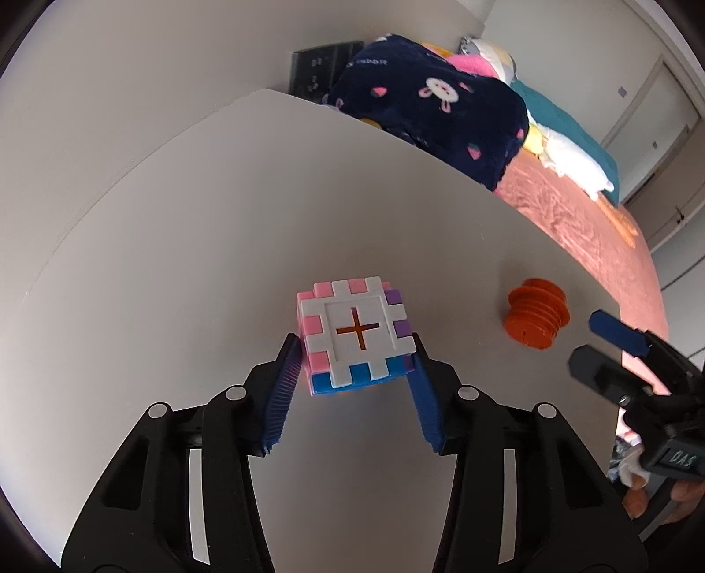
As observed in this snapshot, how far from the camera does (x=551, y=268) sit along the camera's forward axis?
0.646ft

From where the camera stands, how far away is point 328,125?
21.7cm

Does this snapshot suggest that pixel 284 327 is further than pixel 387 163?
No

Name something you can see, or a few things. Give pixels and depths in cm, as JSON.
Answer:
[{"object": "cap", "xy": [535, 315], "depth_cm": 12.9}, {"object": "white table", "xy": [176, 264], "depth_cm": 12.9}]

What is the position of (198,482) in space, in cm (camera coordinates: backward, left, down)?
(-8.2, 7.2, 9.4)

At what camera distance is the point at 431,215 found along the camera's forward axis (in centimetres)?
18.7

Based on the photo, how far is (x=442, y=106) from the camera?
0.278 meters

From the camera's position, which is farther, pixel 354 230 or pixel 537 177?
pixel 537 177

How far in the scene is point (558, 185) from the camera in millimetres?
911

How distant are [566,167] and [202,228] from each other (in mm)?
1507

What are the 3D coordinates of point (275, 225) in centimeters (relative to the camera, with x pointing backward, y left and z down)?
(-15.5, 4.7, -3.1)

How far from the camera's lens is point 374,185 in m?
0.189

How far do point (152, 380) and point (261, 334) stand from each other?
0.064m

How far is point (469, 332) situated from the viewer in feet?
0.490

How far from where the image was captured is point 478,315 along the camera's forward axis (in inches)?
6.16

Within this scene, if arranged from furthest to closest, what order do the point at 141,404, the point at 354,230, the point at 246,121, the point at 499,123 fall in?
the point at 499,123
the point at 246,121
the point at 354,230
the point at 141,404

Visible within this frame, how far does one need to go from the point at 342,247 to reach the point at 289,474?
125 millimetres

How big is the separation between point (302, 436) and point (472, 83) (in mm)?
425
